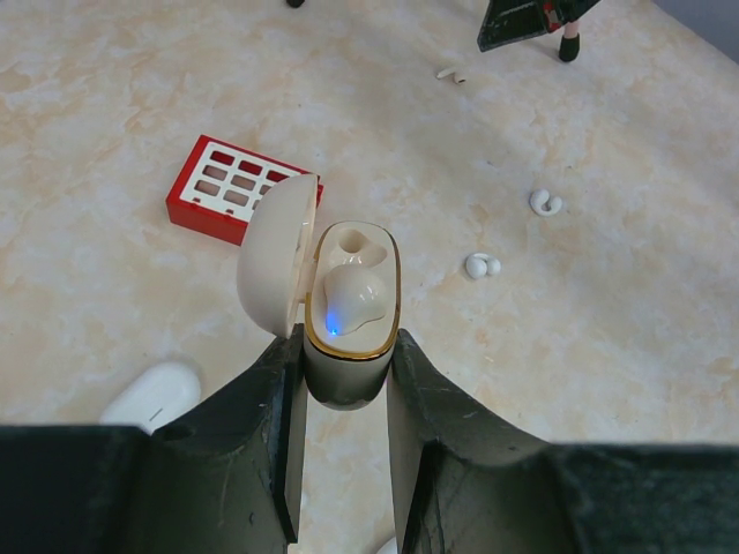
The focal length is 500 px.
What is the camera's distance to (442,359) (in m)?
0.376

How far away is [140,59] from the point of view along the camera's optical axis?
0.425 meters

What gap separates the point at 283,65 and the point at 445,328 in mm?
282

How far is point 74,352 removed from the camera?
31.8cm

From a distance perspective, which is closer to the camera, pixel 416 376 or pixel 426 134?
pixel 416 376

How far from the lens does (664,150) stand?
1.720ft

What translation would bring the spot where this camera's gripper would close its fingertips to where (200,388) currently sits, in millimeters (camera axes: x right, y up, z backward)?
(-106, -55, -179)

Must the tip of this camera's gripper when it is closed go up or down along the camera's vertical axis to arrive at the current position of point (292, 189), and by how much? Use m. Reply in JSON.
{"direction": "up", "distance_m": 0.041}

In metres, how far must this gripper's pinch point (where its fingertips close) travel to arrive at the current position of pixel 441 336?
0.244

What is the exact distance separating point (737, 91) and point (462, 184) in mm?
395

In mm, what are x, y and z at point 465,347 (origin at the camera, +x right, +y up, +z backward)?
(73, -54, -384)

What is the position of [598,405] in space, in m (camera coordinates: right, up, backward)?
(0.175, -0.099, -0.389)

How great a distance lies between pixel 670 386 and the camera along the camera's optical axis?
41.1cm

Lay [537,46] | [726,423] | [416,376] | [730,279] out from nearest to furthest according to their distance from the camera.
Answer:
[416,376]
[726,423]
[730,279]
[537,46]

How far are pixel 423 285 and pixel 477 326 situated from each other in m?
0.052

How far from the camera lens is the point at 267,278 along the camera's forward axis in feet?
0.362

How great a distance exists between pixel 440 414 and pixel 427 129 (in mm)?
410

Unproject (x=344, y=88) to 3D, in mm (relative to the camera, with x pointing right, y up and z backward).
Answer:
(-24, 176, -463)

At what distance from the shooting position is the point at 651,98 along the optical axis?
0.554 m

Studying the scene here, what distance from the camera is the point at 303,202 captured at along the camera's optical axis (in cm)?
12.0

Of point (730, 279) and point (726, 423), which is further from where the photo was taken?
point (730, 279)

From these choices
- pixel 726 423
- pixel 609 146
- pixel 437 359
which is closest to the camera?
pixel 437 359

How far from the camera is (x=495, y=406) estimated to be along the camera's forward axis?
0.370 meters

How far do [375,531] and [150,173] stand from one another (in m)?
0.307

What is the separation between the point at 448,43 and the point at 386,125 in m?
0.139

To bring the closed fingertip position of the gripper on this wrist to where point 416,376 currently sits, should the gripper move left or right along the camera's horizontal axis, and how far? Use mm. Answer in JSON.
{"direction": "right", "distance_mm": 17}

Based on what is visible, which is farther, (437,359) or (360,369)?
(437,359)
